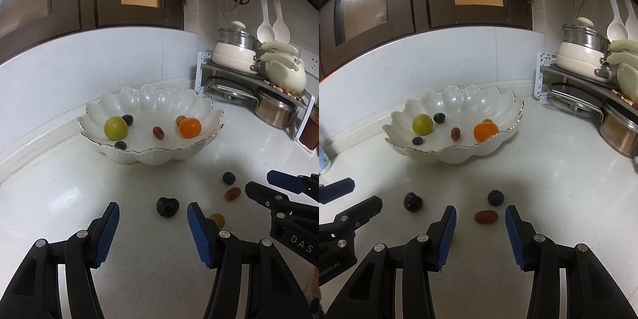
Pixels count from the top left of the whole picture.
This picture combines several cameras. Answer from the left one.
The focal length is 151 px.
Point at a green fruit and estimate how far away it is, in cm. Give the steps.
Position in the image: (116, 128)
Edge pixels: (104, 132), (127, 124)
Size in pixels = √((127 − 104)² + (132 − 124)²) = 24 px
True size ≈ 4.7 cm
Distance = focal length × true size / size in pixels = 151 × 4.7 / 24 = 29.6 cm
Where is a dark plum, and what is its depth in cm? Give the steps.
Position in the image: (167, 206)
Edge pixels: (156, 206), (178, 209)
Size in pixels = √((178 − 156)² + (209 − 206)²) = 22 px
True size ≈ 2.9 cm
Distance = focal length × true size / size in pixels = 151 × 2.9 / 22 = 19.9 cm
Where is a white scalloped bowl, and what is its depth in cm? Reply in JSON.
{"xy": [155, 155], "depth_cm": 19.2}
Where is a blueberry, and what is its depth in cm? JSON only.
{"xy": [229, 177], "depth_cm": 22.3}
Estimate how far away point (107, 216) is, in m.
0.096
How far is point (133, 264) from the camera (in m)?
0.152
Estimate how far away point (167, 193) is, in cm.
22.2
